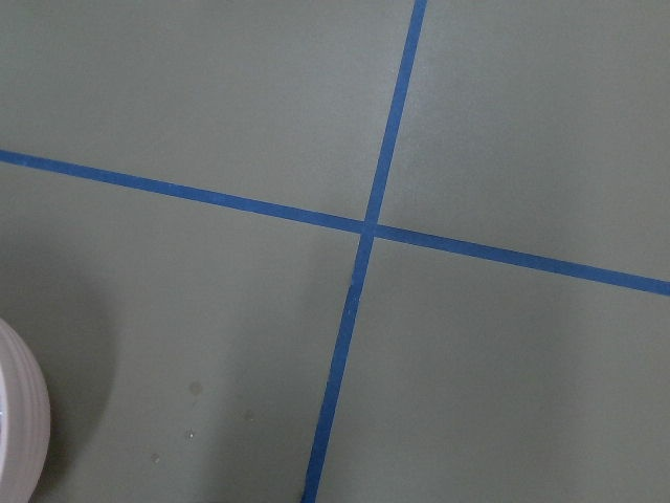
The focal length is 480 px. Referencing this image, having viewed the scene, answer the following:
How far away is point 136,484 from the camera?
331 millimetres

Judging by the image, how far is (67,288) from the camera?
369 millimetres

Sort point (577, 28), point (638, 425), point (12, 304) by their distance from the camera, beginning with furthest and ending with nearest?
point (577, 28) → point (12, 304) → point (638, 425)

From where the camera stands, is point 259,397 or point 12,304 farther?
point 12,304

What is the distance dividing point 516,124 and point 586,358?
18.2cm

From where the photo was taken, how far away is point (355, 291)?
1.163 feet

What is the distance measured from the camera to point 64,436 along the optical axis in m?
0.342

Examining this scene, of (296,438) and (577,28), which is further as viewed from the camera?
(577,28)

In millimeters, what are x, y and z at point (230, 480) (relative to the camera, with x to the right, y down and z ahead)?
(-71, 156, 328)

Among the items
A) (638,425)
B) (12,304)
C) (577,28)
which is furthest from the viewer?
(577,28)

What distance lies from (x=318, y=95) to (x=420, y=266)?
0.534 ft

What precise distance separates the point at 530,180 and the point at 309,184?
168 mm

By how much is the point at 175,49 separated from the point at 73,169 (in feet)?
0.435

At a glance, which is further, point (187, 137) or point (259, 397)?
point (187, 137)

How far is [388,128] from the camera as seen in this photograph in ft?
1.262

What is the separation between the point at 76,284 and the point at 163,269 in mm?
68

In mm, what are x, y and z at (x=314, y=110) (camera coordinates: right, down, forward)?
(-18, -113, 393)

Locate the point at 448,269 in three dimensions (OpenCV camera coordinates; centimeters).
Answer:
(8.2, 1.5, 35.4)

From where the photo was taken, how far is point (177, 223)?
0.376 m

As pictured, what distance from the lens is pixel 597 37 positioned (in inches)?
15.49

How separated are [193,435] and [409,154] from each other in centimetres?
26.0

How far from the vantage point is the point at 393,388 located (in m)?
0.336

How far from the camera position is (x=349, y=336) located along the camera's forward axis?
34.7cm
